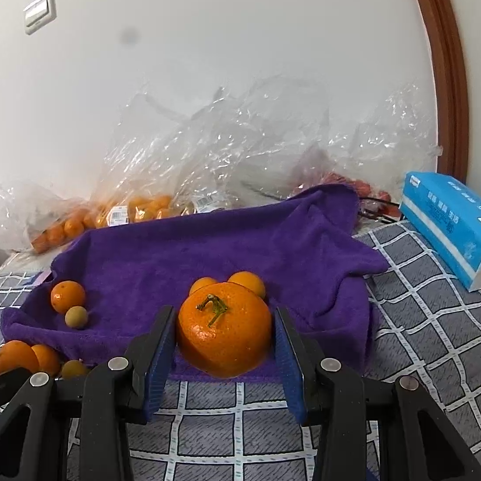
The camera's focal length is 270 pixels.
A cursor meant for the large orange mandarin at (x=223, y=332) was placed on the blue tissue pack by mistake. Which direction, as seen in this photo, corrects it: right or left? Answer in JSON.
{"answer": "left"}
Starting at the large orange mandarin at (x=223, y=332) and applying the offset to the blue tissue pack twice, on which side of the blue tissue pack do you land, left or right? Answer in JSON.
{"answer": "right"}
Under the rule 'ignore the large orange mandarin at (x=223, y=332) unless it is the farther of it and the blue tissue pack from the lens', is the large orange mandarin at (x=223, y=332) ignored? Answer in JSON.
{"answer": "yes"}
